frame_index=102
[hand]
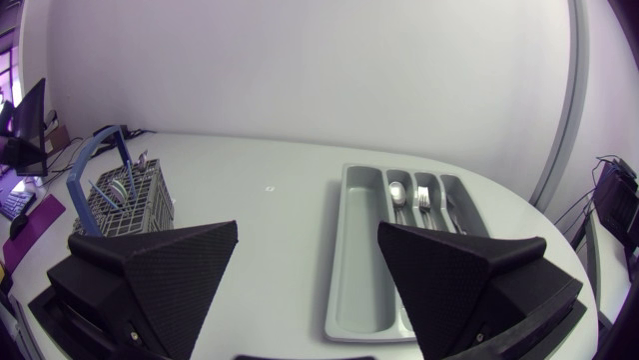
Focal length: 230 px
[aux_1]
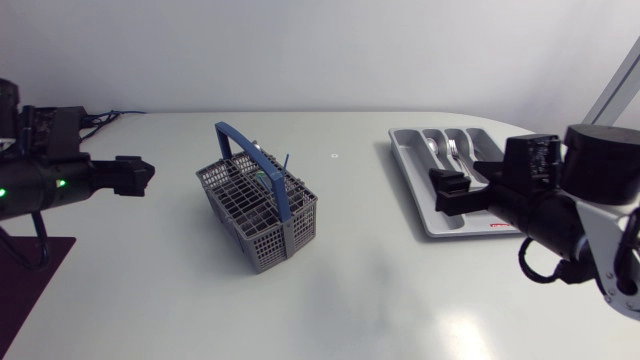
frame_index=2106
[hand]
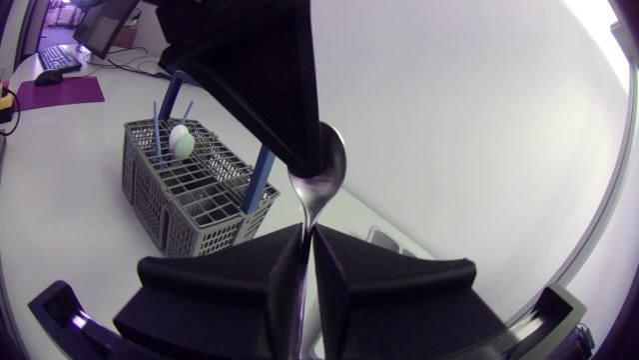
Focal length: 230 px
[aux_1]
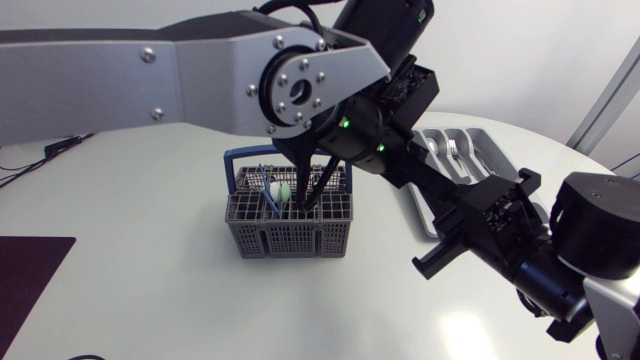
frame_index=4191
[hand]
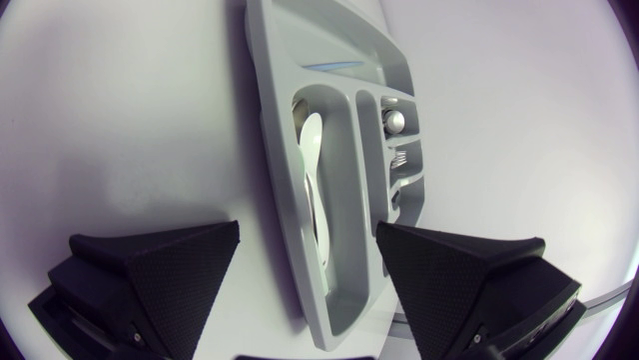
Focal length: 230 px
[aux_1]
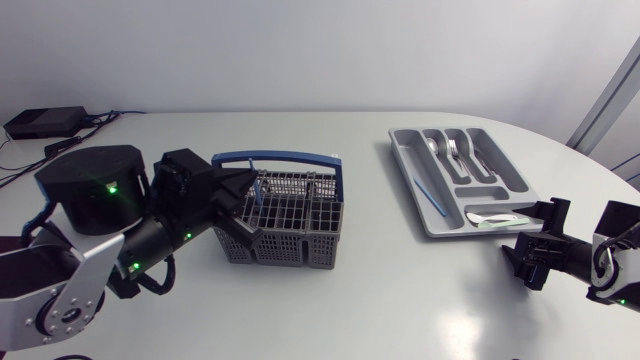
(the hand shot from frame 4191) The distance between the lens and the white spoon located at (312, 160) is 159 millimeters.
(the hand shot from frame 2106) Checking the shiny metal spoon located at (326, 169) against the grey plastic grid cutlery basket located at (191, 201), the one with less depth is the shiny metal spoon.
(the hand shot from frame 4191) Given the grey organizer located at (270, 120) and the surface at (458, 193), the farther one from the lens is the surface at (458, 193).
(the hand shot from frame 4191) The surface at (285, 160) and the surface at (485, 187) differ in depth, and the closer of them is the surface at (285, 160).
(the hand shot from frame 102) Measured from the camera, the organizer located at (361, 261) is 331 millimeters away.
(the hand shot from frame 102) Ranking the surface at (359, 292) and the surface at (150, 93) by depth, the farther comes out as the surface at (150, 93).
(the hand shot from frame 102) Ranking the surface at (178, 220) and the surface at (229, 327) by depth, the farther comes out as the surface at (178, 220).
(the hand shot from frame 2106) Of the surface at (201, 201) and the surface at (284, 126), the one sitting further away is the surface at (201, 201).
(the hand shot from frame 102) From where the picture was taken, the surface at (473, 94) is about 542 millimeters away.
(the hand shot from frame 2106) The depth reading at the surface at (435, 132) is 623 millimeters.
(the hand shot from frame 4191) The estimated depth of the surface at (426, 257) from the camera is 61 millimeters.
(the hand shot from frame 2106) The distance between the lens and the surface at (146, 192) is 231 millimeters.
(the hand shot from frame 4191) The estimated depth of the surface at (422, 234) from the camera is 67 millimeters.
